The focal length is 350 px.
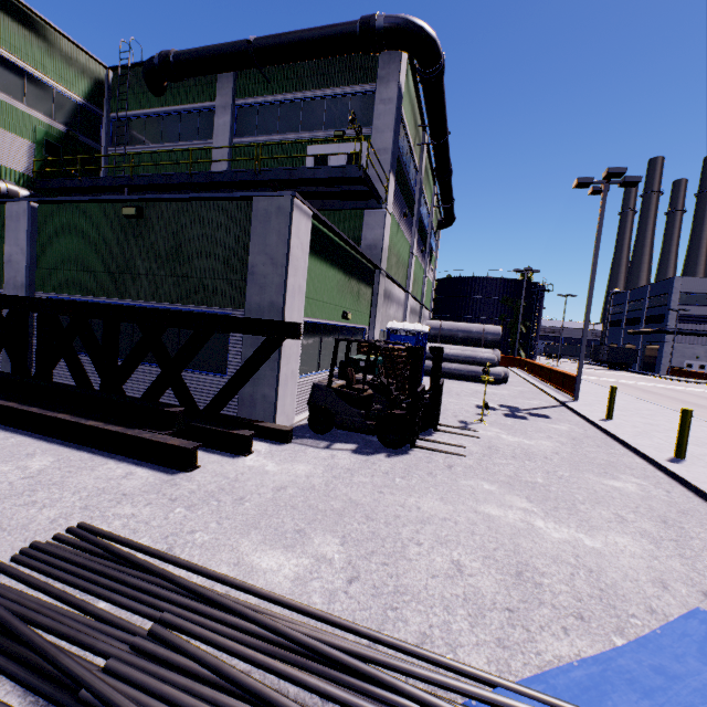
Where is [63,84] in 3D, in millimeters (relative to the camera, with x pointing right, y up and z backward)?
(-14125, 13102, -17219)

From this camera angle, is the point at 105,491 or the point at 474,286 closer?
the point at 105,491

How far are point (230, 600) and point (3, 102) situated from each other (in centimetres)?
2263

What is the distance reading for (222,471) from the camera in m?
5.64

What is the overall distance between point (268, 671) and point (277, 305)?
6.13 meters

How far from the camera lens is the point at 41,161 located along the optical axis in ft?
54.6

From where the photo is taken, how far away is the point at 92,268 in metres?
9.34

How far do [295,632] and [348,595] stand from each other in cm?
78

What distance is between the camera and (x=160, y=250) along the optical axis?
340 inches

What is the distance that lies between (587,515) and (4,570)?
6.95 metres

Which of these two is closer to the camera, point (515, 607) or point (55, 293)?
point (515, 607)

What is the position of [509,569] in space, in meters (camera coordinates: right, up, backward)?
(1.71, -2.36, -3.87)

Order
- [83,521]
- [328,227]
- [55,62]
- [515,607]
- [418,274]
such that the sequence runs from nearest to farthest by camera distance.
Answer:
[515,607]
[83,521]
[328,227]
[55,62]
[418,274]

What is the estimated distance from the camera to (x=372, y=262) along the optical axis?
13570 mm

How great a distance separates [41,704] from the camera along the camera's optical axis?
2.15 m

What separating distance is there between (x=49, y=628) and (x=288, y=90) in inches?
768

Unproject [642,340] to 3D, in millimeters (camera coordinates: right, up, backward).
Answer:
(50461, 2219, -61750)

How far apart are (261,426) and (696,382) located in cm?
5530

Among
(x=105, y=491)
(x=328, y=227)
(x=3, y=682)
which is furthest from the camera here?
(x=328, y=227)

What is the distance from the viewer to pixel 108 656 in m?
2.33

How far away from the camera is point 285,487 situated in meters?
5.28

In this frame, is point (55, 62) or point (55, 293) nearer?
point (55, 293)

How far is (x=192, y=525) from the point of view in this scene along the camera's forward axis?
4.12 metres
